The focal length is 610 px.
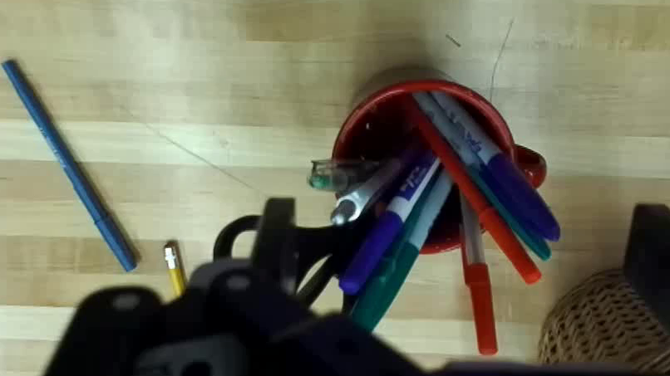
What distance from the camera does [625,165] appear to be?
0.374m

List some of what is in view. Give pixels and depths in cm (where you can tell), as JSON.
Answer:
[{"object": "mug", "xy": [368, 127]}, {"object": "blue pen", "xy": [69, 167], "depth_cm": 38.7}, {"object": "purple marker", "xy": [378, 246], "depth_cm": 28.2}, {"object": "yellow pencil", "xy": [175, 271], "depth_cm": 40.6}, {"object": "teal marker", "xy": [393, 283], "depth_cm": 29.2}]

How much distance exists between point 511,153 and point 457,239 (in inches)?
2.06

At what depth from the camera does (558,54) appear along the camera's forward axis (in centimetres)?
35.4

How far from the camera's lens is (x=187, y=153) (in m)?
0.387

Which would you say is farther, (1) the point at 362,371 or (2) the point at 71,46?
(2) the point at 71,46

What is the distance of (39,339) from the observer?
1.434 feet

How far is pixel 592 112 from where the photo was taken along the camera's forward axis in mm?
365

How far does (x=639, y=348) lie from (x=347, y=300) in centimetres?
15.1

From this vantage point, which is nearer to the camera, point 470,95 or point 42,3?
point 470,95

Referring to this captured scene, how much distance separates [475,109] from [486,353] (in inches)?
4.73

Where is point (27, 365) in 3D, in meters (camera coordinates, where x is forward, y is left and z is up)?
(0.445, 0.216, -0.125)

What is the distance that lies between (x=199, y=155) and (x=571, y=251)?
247 millimetres

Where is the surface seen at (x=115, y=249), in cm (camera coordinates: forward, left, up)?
(40.0, 14.1, -3.9)

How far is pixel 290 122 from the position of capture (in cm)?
37.7

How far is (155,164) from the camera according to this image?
1.281 ft

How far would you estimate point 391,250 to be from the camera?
0.289 metres

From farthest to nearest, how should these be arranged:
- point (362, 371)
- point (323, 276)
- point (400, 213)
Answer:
point (400, 213)
point (323, 276)
point (362, 371)
